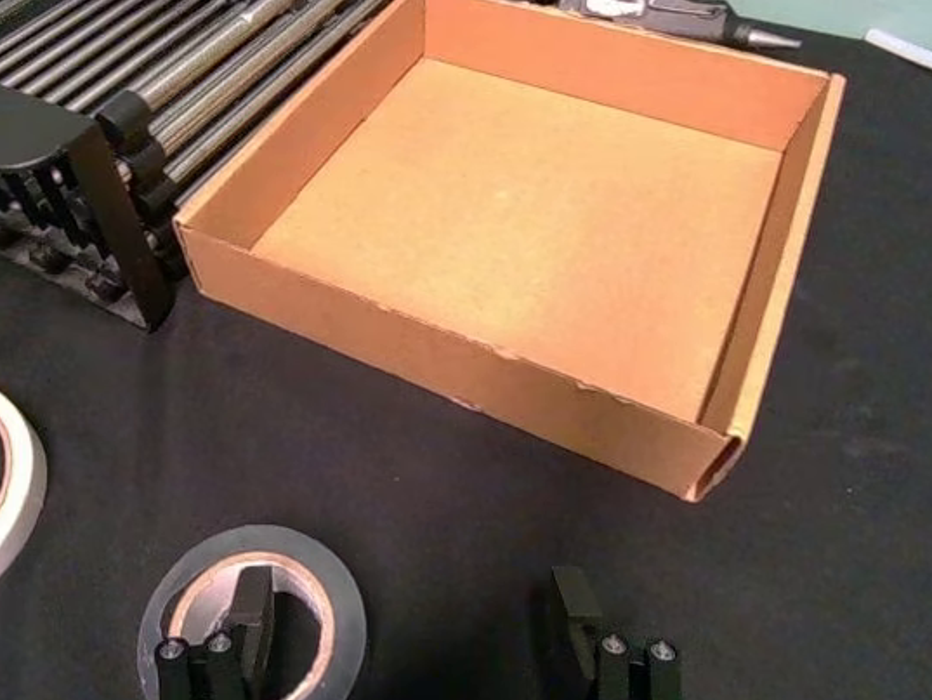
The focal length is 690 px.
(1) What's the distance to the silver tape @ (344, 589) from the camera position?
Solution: I'd estimate 7.5 inches.
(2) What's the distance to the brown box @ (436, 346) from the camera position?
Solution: I'd estimate 8.7 inches.
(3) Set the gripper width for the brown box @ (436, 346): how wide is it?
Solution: Probably around 8.0 inches.
